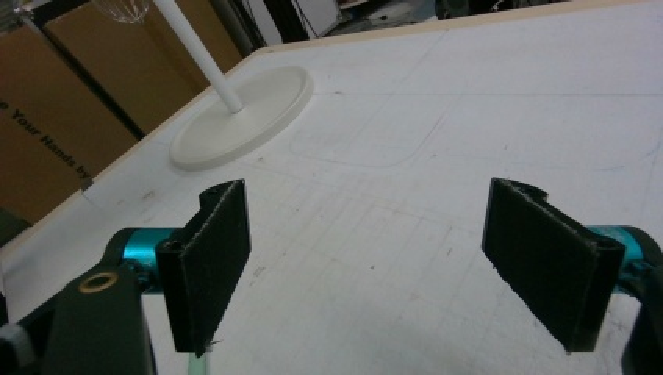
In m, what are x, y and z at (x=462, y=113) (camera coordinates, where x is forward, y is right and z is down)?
(0.269, 0.104, -0.059)

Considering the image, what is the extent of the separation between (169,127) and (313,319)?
47.8cm

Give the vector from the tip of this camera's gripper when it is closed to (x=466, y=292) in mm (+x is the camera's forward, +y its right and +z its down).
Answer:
(55, 58, 46)

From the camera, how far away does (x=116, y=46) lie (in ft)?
5.385

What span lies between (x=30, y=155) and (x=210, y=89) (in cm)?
145.9

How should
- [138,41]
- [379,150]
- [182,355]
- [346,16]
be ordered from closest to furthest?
[182,355], [379,150], [138,41], [346,16]

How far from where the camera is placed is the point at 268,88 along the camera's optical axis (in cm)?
46.2

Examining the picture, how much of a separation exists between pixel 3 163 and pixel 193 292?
2002mm

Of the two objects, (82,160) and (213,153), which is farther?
(82,160)

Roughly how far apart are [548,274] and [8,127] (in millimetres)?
2029

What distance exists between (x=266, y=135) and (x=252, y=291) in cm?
19.4

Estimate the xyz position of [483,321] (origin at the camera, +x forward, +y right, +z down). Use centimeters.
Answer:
(15.5, 7.0, 6.2)

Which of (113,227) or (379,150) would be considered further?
(113,227)

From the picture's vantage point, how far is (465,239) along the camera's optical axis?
0.618ft

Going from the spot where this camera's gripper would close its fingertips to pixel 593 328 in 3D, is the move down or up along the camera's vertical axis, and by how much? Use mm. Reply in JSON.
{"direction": "down", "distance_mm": 22}

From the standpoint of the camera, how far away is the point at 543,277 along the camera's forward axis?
0.252ft

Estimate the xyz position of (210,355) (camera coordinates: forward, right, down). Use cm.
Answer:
(20.3, -7.3, 10.1)

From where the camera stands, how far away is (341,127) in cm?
33.1

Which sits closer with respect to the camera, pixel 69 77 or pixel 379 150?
pixel 379 150

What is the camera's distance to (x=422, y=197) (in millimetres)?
223

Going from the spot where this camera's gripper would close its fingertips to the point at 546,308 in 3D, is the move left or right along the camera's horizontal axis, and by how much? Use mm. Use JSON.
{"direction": "right", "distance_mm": 40}

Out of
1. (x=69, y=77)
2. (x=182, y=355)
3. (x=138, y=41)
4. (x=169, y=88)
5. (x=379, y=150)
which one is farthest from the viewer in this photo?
(x=169, y=88)

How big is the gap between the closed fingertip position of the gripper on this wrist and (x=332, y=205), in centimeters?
14.2

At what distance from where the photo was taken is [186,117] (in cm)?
56.0

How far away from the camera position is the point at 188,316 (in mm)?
66

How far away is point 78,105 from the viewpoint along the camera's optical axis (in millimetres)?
1602

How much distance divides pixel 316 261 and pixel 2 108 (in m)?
1.891
